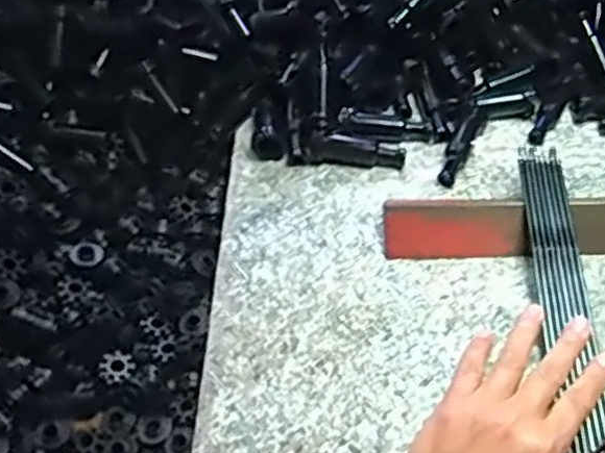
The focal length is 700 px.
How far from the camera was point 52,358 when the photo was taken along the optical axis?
0.461 meters

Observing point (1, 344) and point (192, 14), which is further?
point (192, 14)

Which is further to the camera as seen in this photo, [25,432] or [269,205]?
[269,205]

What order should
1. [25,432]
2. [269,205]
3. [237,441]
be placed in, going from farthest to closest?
[269,205], [25,432], [237,441]

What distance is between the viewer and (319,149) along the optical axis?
525 millimetres

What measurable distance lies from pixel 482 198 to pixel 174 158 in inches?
8.58

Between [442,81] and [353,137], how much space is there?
0.081 metres

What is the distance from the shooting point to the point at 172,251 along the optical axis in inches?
19.34

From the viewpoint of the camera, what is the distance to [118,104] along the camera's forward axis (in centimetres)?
52.6

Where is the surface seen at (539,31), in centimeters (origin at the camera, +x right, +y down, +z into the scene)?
(19.3, -16.0, 56.5)

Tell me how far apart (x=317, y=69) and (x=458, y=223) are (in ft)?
0.502

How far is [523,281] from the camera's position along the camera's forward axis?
1.476 feet

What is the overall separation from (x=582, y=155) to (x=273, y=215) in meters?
0.232

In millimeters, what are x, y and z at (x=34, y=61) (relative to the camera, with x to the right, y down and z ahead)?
(-164, -103, 523)

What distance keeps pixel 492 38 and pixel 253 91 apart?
19.2cm

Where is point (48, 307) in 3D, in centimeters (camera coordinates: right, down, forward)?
(-14.7, 5.1, 47.1)

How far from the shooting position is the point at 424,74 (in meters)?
0.552

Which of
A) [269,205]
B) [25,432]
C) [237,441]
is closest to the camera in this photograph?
[237,441]

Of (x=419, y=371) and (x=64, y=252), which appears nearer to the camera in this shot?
(x=419, y=371)

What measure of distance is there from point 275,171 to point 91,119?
0.123 meters

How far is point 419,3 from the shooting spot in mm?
554

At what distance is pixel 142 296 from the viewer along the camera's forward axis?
47.7 cm

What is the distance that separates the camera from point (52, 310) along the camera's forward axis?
0.471 m
